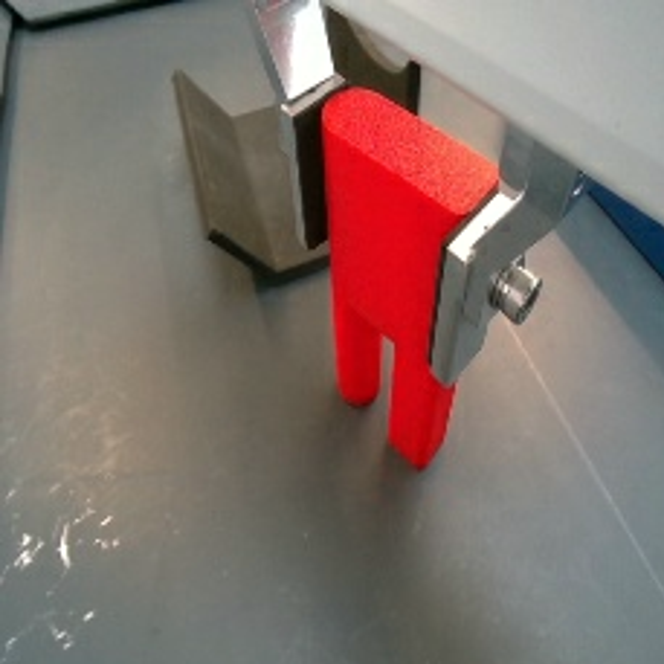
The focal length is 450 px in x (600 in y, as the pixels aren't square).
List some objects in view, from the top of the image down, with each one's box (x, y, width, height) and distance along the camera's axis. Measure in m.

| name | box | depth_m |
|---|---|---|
| metal angle bracket | [174, 0, 246, 281] | 0.270 |
| metal angle bracket | [429, 128, 157, 258] | 0.110 |

